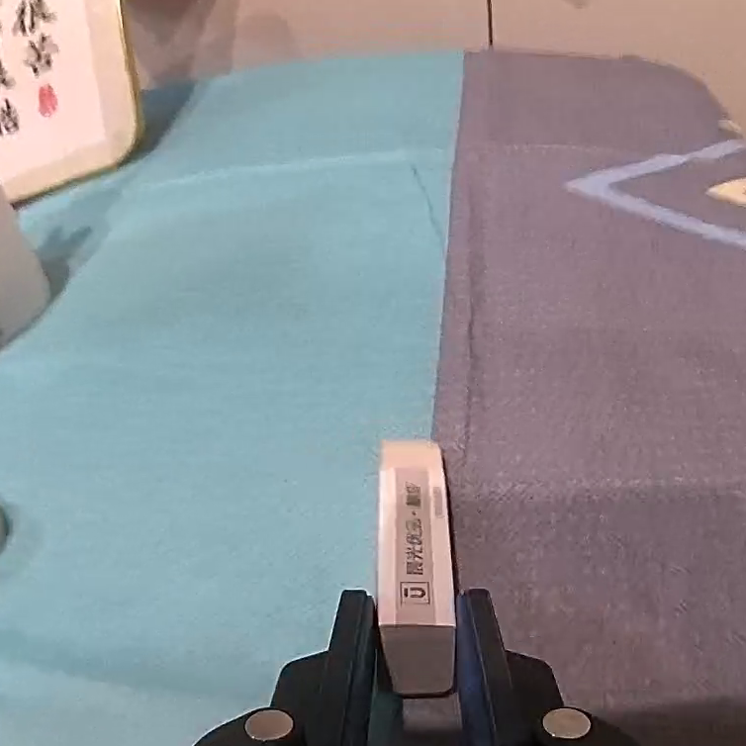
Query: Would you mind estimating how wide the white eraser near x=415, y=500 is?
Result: 16 millimetres.
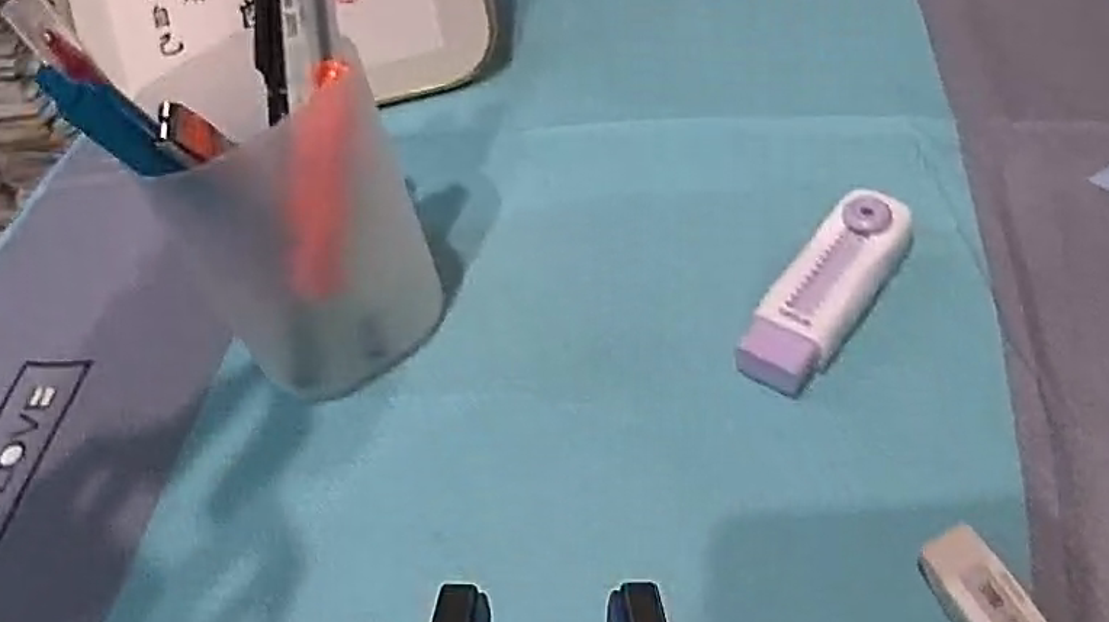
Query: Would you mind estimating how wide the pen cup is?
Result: 65 millimetres.
